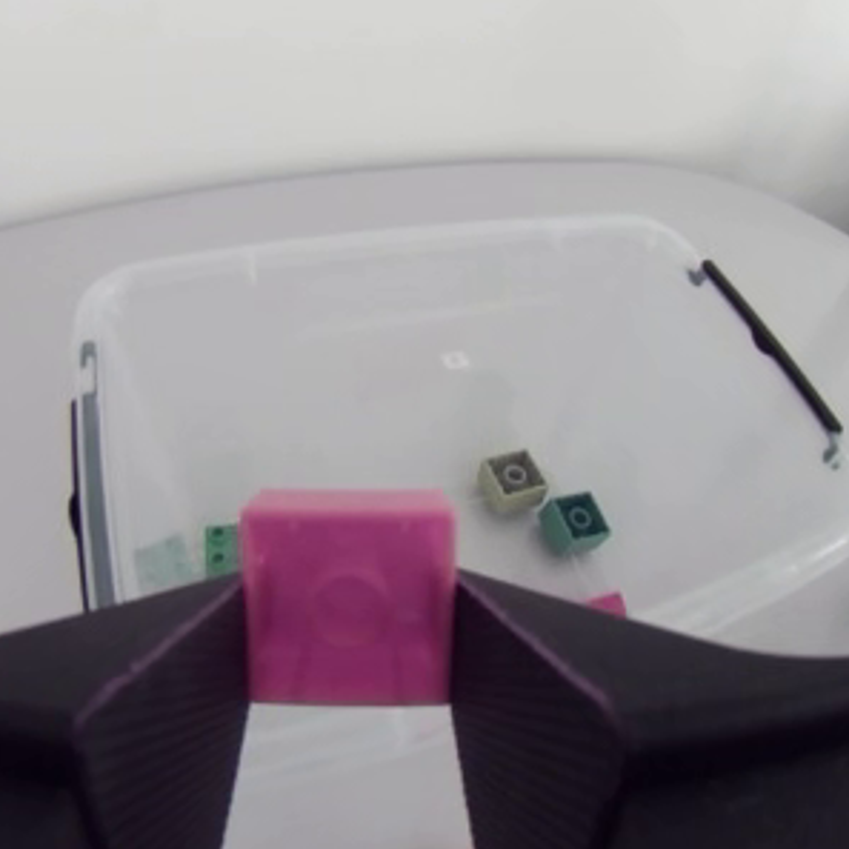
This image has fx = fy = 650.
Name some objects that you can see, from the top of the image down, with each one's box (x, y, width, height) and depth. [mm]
- green toy block: [477, 449, 72, 66]; 373 mm
- green toy block: [537, 492, 75, 63]; 358 mm
- green toy block: [203, 523, 37, 54]; 333 mm

